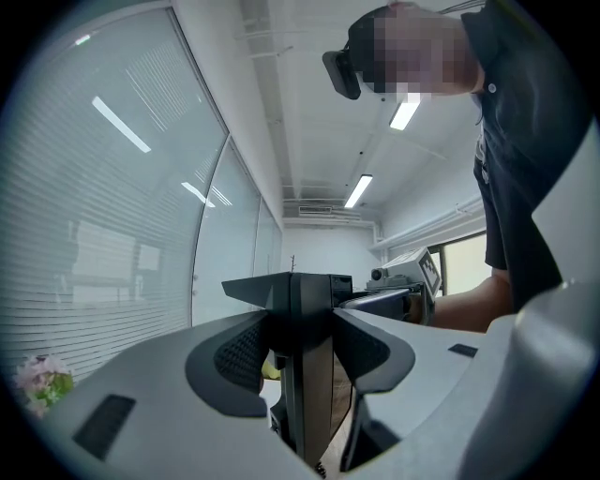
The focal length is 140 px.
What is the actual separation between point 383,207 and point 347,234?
1.345 m

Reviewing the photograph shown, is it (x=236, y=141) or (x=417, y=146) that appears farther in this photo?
(x=417, y=146)

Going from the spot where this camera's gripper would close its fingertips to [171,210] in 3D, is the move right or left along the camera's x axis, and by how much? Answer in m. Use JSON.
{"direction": "left", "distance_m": 0.669}

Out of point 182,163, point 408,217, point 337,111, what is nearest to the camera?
point 182,163

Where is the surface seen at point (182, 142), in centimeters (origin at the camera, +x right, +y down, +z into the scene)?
(-65.4, -54.9, 55.4)

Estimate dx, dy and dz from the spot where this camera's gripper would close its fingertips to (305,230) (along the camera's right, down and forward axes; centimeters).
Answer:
(13.6, -36.8, 407.9)

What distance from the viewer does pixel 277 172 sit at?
295.7 centimetres

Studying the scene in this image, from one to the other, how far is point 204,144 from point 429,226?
3161mm

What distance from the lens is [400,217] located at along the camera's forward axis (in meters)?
3.025

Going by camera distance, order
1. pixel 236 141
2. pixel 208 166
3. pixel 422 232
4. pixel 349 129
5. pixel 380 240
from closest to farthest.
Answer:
pixel 208 166, pixel 236 141, pixel 349 129, pixel 422 232, pixel 380 240

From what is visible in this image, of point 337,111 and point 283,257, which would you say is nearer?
point 337,111

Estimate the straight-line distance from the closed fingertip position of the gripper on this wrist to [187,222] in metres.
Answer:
0.895

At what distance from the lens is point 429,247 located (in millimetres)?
2486

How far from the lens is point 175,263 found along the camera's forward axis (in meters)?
0.606

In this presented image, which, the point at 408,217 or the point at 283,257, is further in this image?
the point at 283,257

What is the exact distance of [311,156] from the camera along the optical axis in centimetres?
253.2

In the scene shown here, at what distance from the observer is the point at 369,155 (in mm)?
2152

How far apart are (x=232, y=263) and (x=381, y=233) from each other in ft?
12.969

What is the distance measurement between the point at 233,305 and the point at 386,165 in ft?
10.938

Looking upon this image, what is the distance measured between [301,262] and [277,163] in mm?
2559

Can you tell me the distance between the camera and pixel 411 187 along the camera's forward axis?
8.574ft

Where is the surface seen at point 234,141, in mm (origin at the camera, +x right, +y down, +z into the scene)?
(-600, -917, 1076)

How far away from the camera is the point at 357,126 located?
1.792 metres

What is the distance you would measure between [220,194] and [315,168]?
2.388 meters

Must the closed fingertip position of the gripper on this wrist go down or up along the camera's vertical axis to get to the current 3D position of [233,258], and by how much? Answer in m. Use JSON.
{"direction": "down", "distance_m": 0.114}

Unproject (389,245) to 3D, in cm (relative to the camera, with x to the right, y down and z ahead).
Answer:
(241.7, 12.0, 347.4)

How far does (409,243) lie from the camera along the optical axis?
2.996 meters
